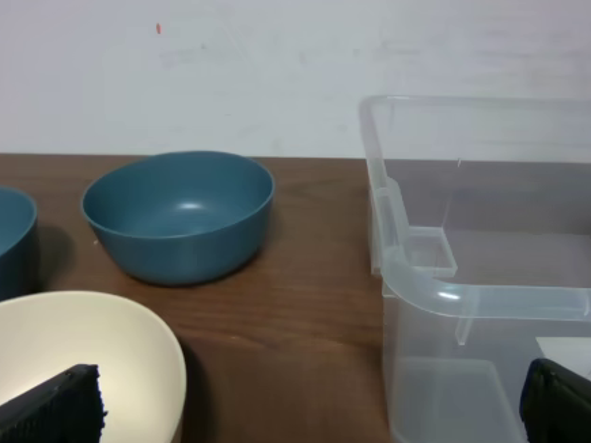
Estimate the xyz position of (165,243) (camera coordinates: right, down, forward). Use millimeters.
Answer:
(-98, 17, 332)

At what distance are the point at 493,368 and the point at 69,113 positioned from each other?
606 mm

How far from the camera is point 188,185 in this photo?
47.2 centimetres

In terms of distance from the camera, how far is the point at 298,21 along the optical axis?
0.526 m

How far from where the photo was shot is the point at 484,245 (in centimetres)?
41.5

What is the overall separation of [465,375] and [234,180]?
31.5 cm

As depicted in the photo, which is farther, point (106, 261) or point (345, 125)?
point (345, 125)

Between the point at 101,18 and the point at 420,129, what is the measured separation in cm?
41.1

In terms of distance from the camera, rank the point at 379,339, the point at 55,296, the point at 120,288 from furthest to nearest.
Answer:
1. the point at 120,288
2. the point at 379,339
3. the point at 55,296

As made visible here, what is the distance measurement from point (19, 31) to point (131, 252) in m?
0.399

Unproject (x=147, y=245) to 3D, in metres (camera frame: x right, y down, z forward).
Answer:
(-0.111, 0.018, 0.334)

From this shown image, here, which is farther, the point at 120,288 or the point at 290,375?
the point at 120,288

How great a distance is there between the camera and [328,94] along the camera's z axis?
1.861 ft

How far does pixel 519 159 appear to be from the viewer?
0.397 meters

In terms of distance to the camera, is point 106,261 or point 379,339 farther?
point 106,261

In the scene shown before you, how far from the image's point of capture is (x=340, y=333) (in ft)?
1.075

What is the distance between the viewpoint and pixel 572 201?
0.413m

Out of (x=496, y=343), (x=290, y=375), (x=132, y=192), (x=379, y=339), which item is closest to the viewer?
(x=496, y=343)

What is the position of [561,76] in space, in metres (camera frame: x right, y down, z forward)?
(0.328, -0.178, 0.537)

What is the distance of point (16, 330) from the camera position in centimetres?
26.8

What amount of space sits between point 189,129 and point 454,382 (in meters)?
0.498

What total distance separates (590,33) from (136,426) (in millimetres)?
610

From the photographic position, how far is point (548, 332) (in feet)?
0.565
